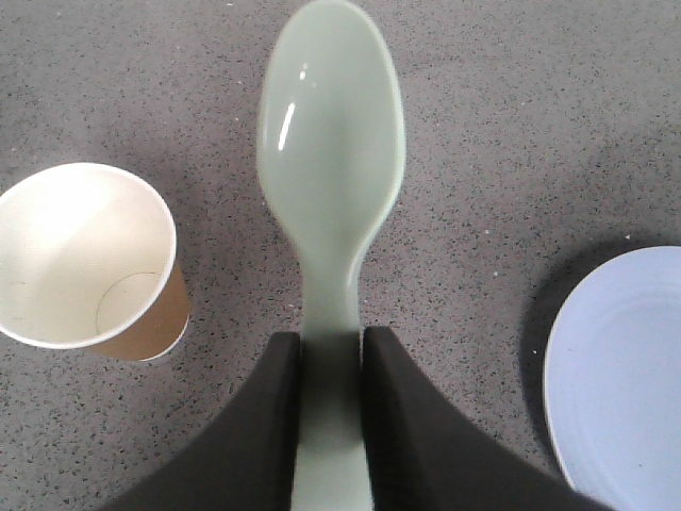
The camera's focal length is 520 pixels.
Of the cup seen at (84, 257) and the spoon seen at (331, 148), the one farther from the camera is the cup.
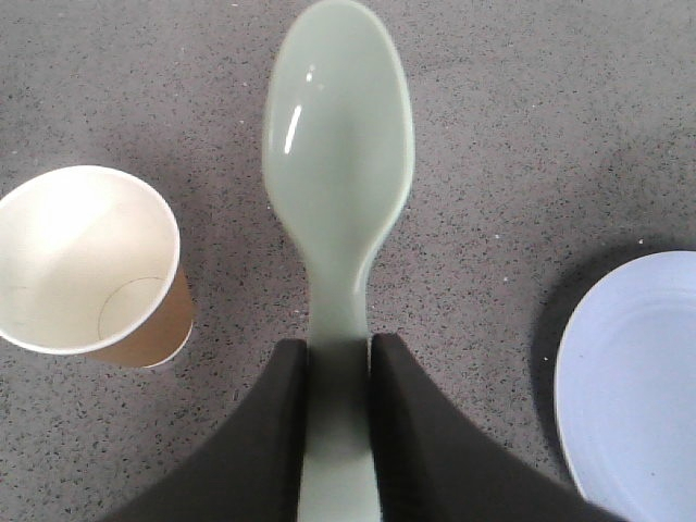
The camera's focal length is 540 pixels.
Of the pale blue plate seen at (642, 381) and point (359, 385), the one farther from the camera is the pale blue plate seen at (642, 381).
